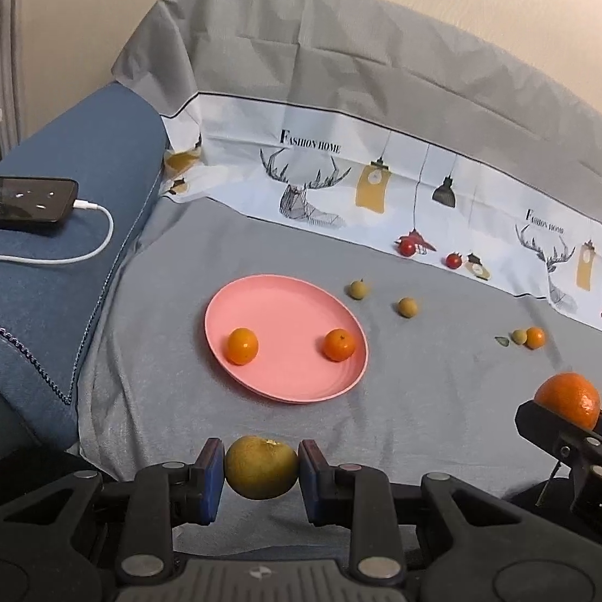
**Question:** A rangefinder aimed at the phone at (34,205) accidentally measured the yellow fruit at (260,468) instead. Is the resulting reading for the phone too low or too high?
**Answer:** too low

**Question:** Suppose the yellow fruit at (260,468) is dragged straight away from the phone. Which way does it move in the camera's view, left or right?
**Answer:** right

**Question:** Which should a helper touch first if told to work through the objects from left to right in this photo, the phone or the yellow fruit at (260,468)?
**Answer:** the phone

**Question:** Reading the picture downward from its upper edge, which comes last, the yellow fruit at (260,468) or the phone?
**Answer:** the yellow fruit

